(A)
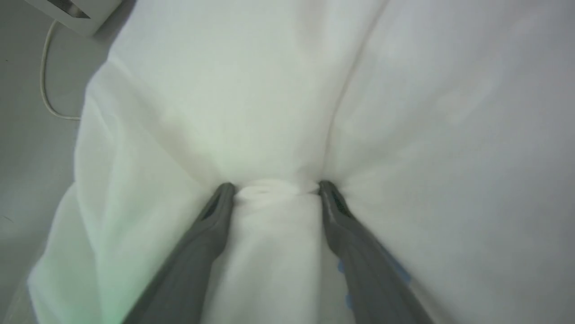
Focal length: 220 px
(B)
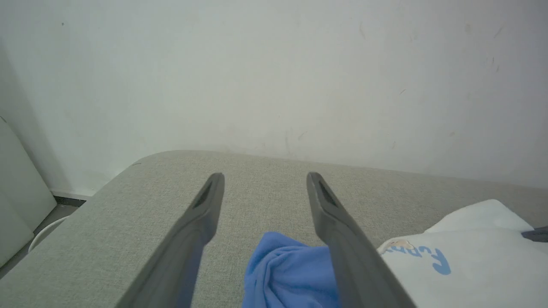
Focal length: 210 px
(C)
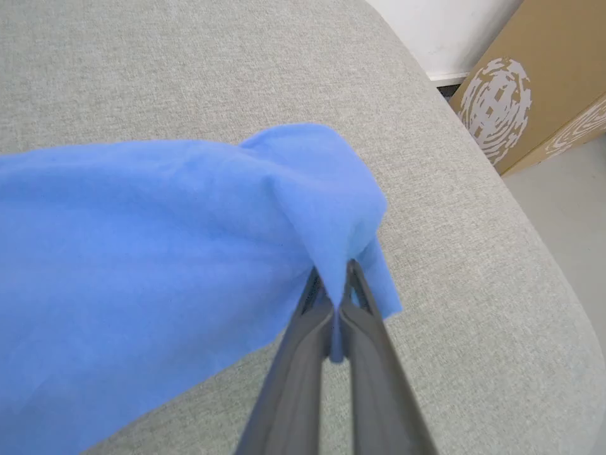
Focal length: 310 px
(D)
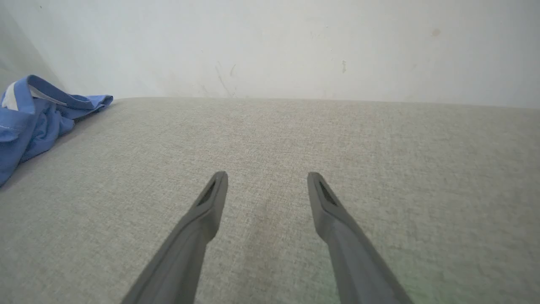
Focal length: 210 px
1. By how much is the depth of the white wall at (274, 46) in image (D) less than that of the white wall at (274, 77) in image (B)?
0.082 metres.
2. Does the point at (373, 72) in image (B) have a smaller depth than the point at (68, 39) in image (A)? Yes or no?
Yes.
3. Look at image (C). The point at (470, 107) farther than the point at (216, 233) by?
Approx. 0.601 metres.
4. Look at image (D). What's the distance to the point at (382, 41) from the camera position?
Approx. 0.320 metres.
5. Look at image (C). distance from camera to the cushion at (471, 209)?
Approx. 0.217 metres.
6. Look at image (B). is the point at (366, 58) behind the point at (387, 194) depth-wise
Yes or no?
Yes.
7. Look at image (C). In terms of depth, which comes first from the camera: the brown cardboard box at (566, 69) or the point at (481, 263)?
The point at (481, 263).
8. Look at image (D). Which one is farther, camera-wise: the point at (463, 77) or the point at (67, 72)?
The point at (67, 72).
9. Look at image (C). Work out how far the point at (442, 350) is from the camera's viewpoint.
Approx. 0.161 metres.
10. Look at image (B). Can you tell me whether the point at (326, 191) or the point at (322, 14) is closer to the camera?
The point at (326, 191).
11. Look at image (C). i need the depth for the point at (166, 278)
Approx. 0.147 metres.
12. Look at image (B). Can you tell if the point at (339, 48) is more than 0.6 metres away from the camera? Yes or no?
No.
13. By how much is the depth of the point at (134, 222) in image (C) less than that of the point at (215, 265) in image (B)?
0.054 metres.
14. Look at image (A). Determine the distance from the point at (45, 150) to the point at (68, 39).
Approx. 0.286 metres.
